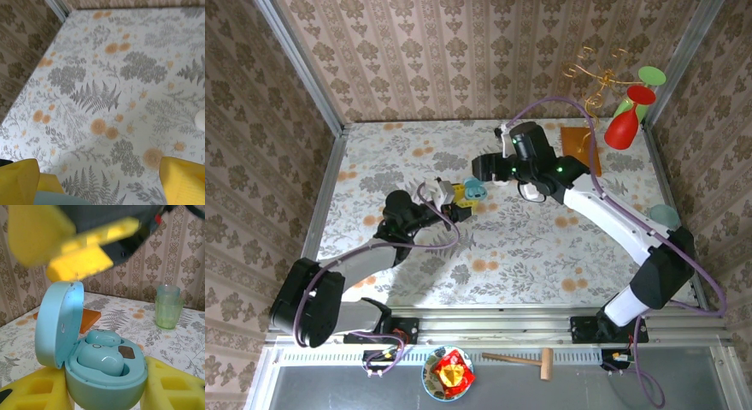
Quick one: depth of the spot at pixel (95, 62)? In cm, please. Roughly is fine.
50 centimeters

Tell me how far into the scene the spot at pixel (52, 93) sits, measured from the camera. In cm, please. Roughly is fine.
53 centimeters

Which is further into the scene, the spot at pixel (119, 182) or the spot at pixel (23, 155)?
The spot at pixel (23, 155)

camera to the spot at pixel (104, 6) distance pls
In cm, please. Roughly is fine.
61 centimeters

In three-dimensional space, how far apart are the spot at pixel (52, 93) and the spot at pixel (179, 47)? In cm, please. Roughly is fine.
38 centimeters

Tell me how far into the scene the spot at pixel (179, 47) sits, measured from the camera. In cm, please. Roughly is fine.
41 centimeters

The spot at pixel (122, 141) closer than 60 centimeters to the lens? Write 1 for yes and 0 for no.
1

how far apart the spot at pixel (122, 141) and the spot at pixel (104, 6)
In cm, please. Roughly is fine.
50 centimeters

